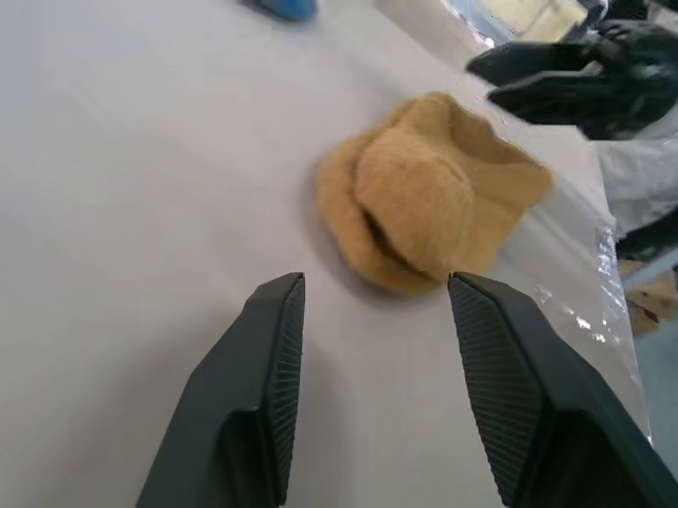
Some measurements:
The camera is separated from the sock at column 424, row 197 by 143 millimetres.
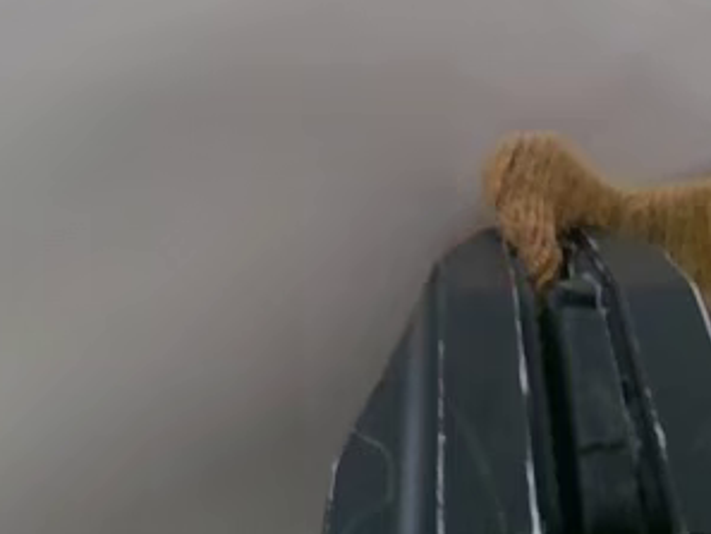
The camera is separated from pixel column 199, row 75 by 111 millimetres.
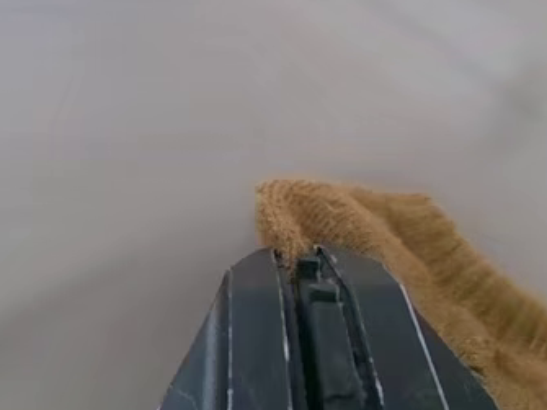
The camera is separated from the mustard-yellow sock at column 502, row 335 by 111 millimetres.
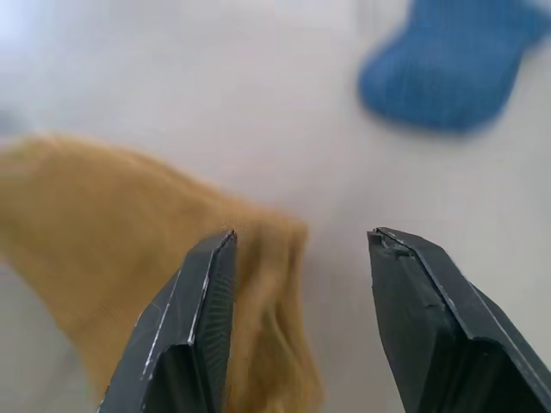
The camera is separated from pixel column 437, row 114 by 198 millimetres.
